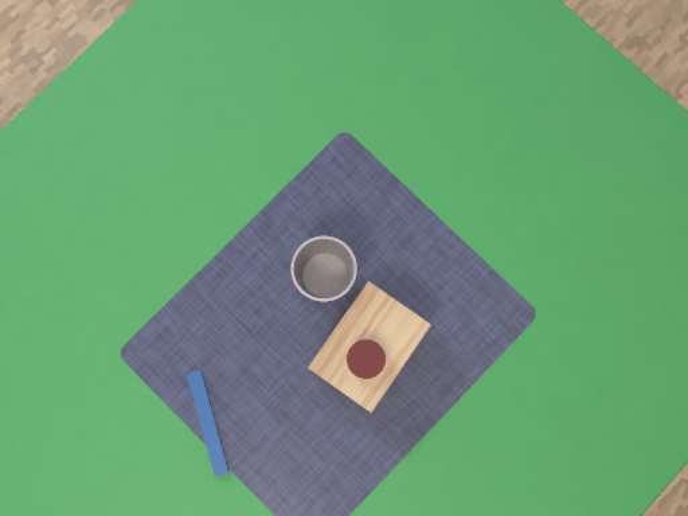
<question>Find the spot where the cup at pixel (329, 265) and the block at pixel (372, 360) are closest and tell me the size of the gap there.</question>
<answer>9 mm</answer>
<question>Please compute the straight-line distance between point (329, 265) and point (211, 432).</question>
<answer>165 mm</answer>
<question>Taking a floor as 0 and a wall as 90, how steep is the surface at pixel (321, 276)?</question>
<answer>0°</answer>
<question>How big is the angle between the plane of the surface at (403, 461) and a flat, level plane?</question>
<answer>3°</answer>
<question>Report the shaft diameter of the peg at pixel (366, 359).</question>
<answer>30 mm</answer>
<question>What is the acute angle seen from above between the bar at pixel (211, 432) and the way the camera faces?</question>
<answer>18°</answer>
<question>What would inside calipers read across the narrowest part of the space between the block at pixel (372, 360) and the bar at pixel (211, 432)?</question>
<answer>85 mm</answer>
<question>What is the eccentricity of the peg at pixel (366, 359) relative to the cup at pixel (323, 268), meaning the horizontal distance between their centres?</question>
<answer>77 mm</answer>
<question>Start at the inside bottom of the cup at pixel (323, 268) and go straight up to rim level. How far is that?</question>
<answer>41 mm</answer>
